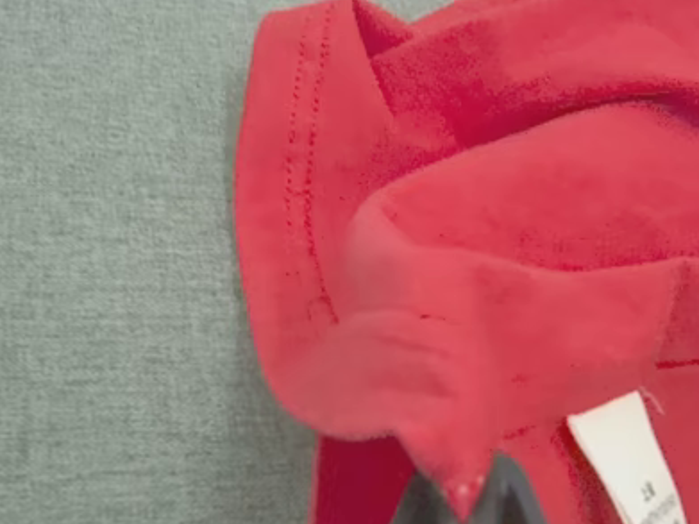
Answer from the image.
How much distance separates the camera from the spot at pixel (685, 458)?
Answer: 17 cm
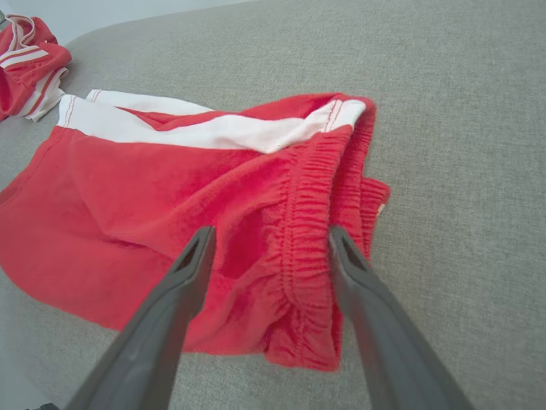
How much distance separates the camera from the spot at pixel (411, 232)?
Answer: 14 cm
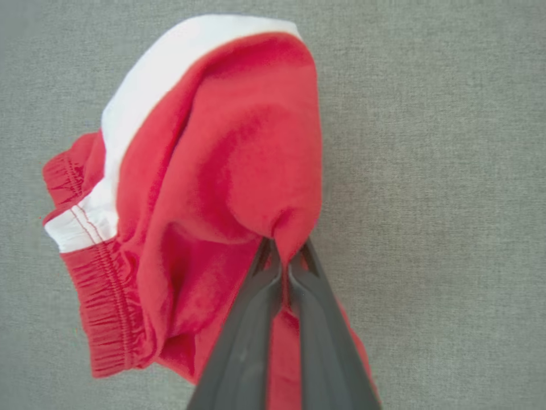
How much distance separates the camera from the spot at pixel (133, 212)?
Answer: 12 cm
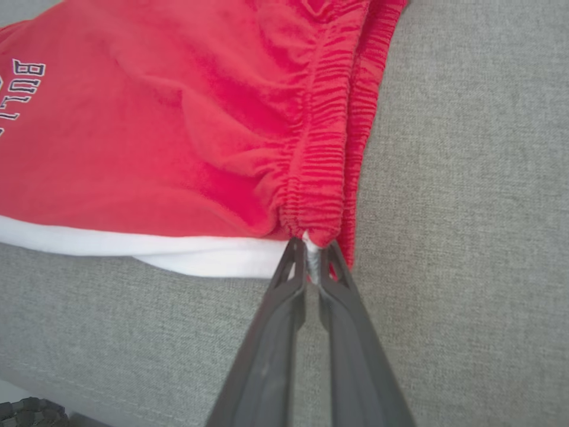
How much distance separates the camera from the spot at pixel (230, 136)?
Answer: 13 cm
